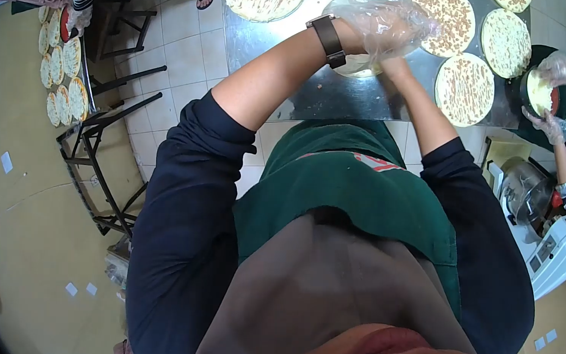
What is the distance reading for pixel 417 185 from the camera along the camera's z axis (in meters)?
0.233

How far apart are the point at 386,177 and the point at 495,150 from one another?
1.598 metres

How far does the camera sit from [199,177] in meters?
0.210

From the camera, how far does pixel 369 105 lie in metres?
0.531

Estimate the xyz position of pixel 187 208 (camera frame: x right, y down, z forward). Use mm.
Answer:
(-85, 29, 194)

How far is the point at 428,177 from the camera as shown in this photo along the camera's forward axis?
331 mm

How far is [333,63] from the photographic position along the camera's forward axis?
0.200 m

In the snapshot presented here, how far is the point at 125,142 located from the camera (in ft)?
4.710

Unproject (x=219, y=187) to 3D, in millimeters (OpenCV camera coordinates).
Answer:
(-60, 10, 213)

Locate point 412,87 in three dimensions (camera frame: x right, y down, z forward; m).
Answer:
(0.216, -0.150, 0.326)

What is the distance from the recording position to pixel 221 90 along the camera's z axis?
0.228 meters

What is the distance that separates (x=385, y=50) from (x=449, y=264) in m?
0.201

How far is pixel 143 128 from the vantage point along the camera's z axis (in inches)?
61.88

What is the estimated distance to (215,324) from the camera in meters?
0.113
